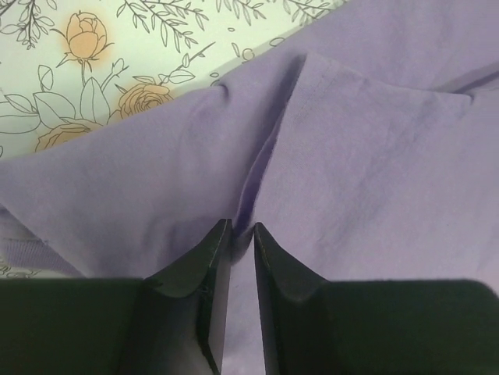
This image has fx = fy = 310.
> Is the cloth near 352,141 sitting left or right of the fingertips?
Right
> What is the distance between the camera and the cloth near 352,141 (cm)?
16.7 cm
